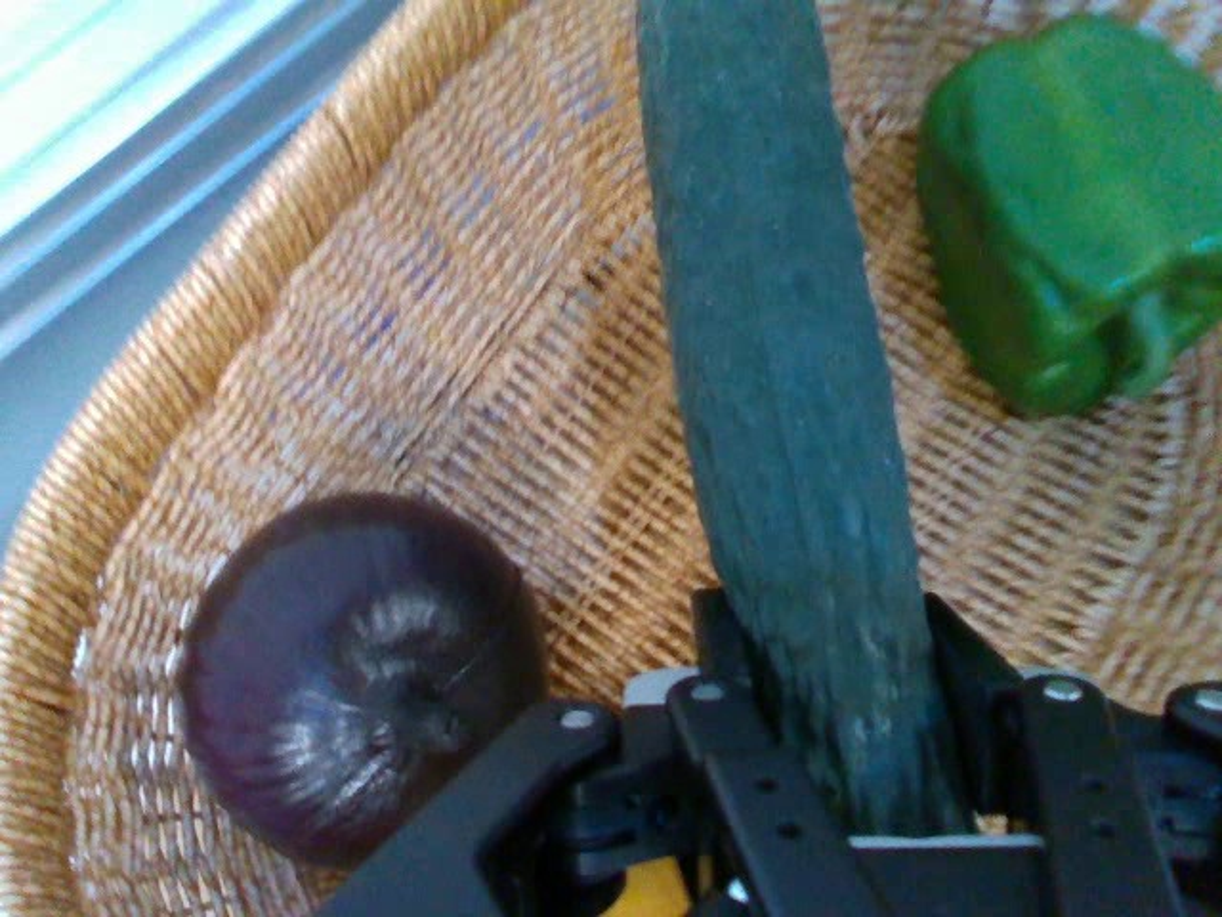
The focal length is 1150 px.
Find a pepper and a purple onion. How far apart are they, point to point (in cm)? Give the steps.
Pepper: at (1079, 201), depth ≈ 25.8 cm
Purple onion: at (354, 669), depth ≈ 23.4 cm
Gap in the image plane ≈ 18.5 cm
Depth gap = 25.8 − 23.4 = 2.4 cm
Total distance = √(gap in the image plane² + depth gap²) = √(18.5² + 2.4²) = 18.7 cm
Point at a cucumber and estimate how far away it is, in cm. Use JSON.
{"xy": [781, 383], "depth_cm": 16.3}
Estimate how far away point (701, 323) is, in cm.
17.2
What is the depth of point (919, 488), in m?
0.31
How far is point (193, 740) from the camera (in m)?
0.24
